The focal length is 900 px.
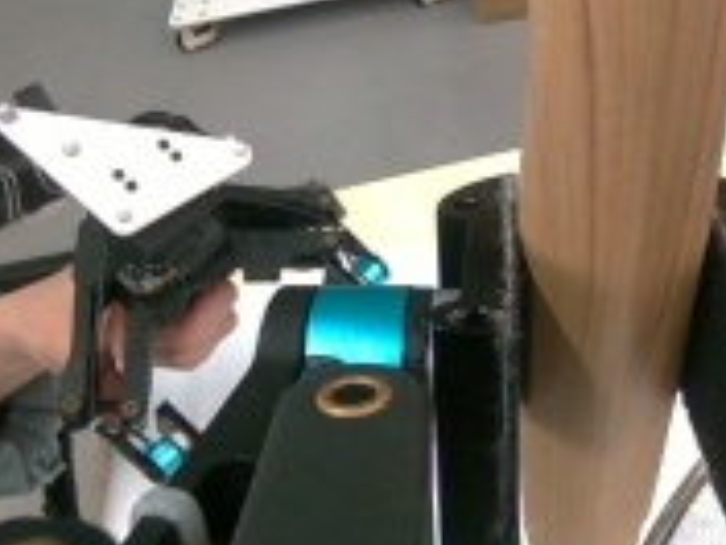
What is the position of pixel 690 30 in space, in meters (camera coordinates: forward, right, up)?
(0.071, 0.027, 0.020)

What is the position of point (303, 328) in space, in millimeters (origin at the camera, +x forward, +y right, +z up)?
(83, -5, -5)

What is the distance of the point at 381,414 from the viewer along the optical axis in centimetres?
6.6

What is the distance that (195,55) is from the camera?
2122mm

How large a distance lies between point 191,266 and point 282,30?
1784 millimetres

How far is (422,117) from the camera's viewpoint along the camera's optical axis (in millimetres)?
1763

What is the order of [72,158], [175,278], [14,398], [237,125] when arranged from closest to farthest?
[72,158] → [175,278] → [14,398] → [237,125]

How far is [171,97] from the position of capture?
2.026 meters

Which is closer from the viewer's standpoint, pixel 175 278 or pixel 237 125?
pixel 175 278

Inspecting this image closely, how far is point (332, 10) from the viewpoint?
6.955ft

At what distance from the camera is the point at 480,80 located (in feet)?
5.918

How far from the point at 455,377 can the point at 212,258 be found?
36.1 centimetres

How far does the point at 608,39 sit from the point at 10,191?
185.1 cm

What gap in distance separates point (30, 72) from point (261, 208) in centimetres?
199.6

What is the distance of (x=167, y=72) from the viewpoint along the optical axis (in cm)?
210.3

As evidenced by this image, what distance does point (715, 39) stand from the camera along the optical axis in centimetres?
7.2

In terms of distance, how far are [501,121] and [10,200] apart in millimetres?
937

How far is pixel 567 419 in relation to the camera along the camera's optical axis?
97mm

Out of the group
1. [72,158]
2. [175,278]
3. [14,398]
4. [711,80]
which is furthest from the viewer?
[14,398]

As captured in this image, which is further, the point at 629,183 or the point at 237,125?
the point at 237,125

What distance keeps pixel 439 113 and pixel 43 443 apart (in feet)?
4.380

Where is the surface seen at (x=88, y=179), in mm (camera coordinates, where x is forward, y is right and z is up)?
(377, -107, 38)
